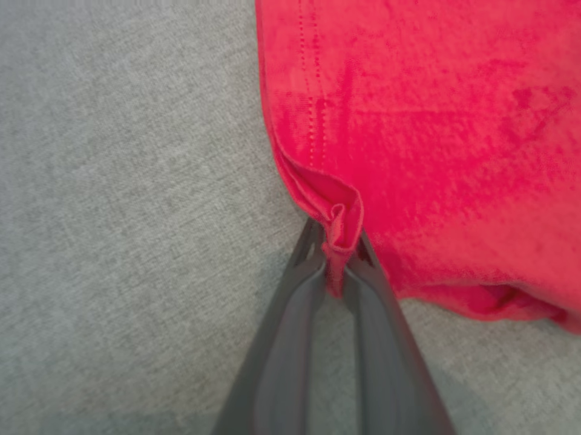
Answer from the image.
The depth of the spot at <356, 56> is 0.107 m.
The vector from the spot at <63, 62> to the spot at <70, 39> has a length of 0.012 m.
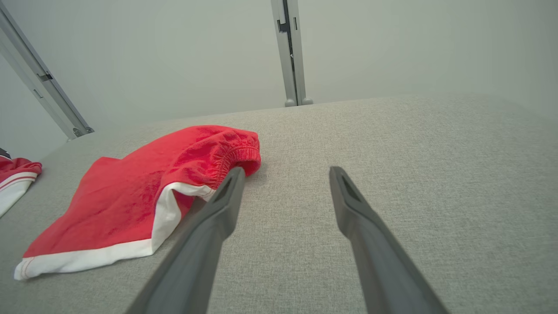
The depth of the spot at <110, 288> is 0.209 m.
The vector from the spot at <373, 72> to the spot at <52, 52> has a length of 1.224 m.
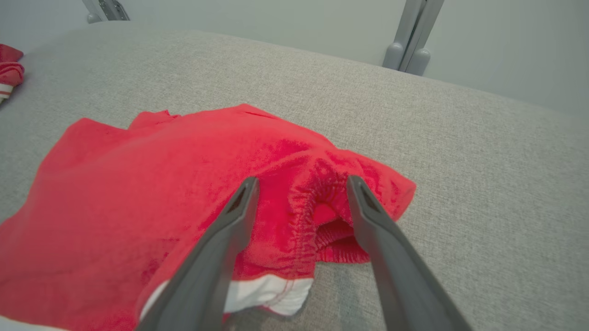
The depth of the spot at <132, 80> is 0.269 m.
The vector from the spot at <467, 23> to the spot at <457, 15> has a length of 0.028 m.
